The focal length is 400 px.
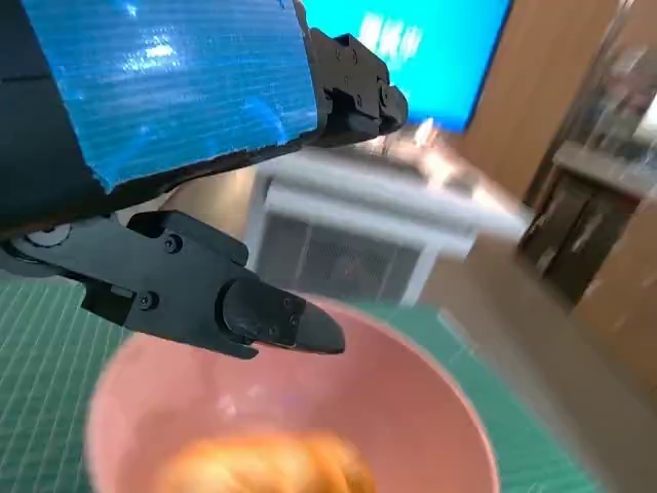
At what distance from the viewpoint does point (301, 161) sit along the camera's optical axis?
931 mm

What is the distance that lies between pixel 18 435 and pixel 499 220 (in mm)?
961

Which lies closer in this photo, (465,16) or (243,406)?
(243,406)

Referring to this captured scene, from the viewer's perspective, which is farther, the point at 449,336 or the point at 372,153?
the point at 372,153

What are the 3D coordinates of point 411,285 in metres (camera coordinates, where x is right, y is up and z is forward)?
(0.254, -0.109, 1.222)

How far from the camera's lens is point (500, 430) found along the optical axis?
36.3 centimetres

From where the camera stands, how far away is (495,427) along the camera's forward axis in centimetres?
36.5

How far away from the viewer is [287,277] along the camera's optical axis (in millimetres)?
1278

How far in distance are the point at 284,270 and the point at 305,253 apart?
0.294ft

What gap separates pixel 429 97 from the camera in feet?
3.256

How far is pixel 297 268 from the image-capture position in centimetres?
126.4

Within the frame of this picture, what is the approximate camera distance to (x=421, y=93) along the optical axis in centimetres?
98.7

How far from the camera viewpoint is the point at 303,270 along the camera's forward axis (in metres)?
1.269

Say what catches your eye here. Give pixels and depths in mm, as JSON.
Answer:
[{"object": "bowl", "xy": [431, 402], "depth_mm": 257}]

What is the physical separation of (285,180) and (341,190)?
137 mm

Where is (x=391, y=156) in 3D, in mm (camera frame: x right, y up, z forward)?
(187, 269, 1173)

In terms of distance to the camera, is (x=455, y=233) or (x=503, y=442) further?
(x=455, y=233)

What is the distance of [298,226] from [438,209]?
0.426m
